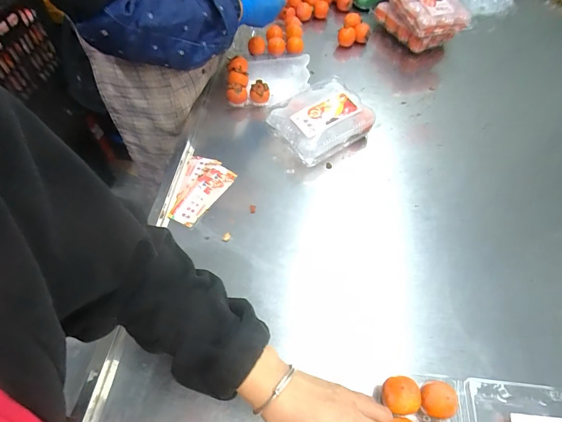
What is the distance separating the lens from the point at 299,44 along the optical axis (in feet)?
2.650

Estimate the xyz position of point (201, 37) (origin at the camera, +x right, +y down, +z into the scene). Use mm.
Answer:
(-126, -275, 544)

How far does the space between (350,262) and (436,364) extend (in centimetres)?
18.8

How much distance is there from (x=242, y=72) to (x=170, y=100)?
0.571 ft

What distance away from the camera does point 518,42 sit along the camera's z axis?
42.68 inches

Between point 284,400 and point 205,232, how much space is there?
0.308 meters

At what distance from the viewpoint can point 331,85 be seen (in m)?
0.706

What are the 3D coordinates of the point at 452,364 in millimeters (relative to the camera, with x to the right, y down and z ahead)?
(240, 215, 480)

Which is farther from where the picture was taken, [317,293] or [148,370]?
[317,293]

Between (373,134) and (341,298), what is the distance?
35.8 cm

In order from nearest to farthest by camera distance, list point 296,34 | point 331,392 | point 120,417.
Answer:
1. point 331,392
2. point 120,417
3. point 296,34

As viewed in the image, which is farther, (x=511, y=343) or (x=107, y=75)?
(x=107, y=75)

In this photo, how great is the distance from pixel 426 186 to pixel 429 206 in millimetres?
46

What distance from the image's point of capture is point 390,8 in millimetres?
913

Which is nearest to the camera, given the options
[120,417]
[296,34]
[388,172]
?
[120,417]

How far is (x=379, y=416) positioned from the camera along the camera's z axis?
36.0cm

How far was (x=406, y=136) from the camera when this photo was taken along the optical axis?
0.728m

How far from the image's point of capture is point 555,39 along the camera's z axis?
1060 millimetres

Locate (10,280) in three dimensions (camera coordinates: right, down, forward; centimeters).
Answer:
(-15.8, 4.0, 20.0)

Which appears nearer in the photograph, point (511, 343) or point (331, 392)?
point (331, 392)

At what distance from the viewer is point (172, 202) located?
61.2cm

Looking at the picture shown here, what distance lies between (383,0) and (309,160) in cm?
61.5

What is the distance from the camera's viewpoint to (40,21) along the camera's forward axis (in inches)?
39.23
